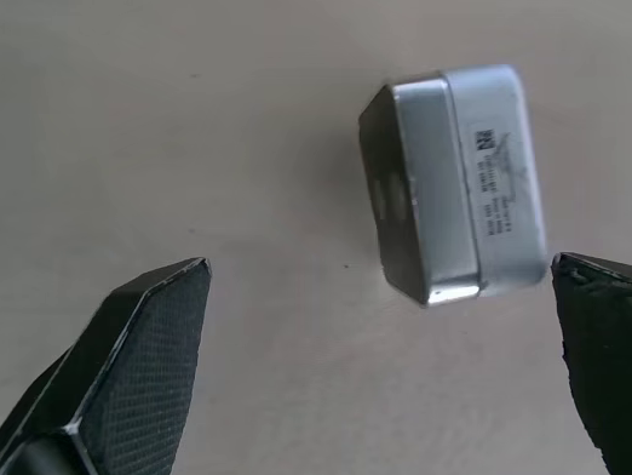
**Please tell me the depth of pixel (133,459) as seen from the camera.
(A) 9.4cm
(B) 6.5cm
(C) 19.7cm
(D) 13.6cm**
(B) 6.5cm

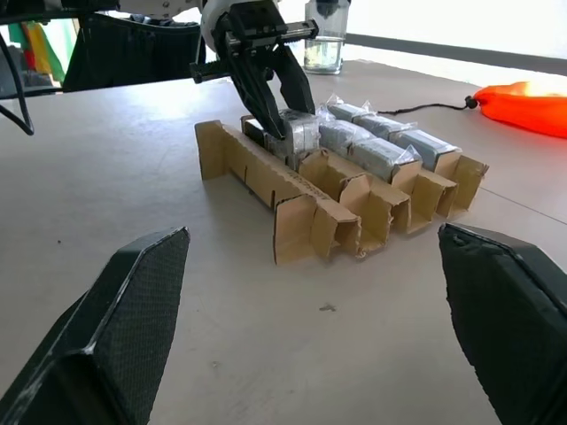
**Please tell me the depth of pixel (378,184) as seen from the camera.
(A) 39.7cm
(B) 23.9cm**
(B) 23.9cm

